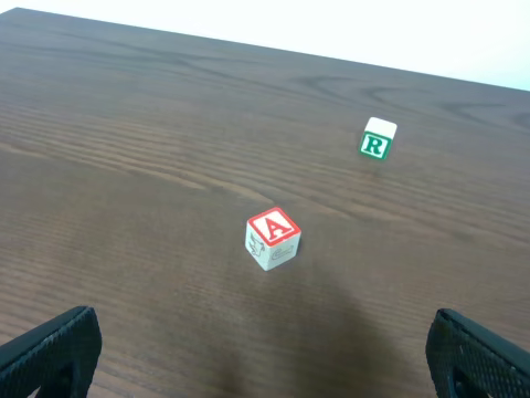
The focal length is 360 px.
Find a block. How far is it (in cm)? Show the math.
Pixel: (274, 232)
Endpoints: (259, 214), (285, 260)
Size in pixels = √((285 - 259)² + (260 - 214)²) = 53 px
Actual size ≈ 4.0 cm
Depth = focal length · actual size / size in pixels = 360 · 4.0 / 53 = 27.2 cm
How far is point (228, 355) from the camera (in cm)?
22.5
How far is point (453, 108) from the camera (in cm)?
48.5
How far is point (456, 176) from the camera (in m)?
0.378
